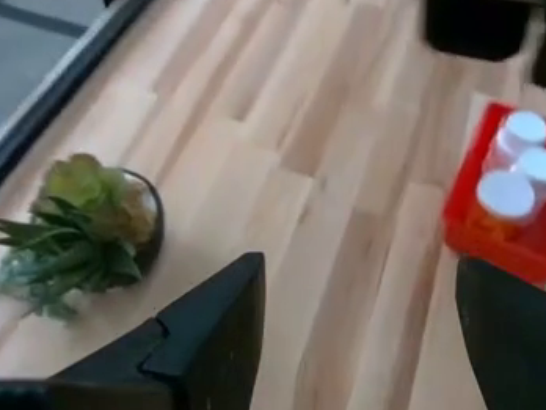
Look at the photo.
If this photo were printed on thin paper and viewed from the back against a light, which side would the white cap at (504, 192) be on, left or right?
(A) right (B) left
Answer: (B)
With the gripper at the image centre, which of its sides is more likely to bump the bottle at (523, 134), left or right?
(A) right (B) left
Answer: (A)
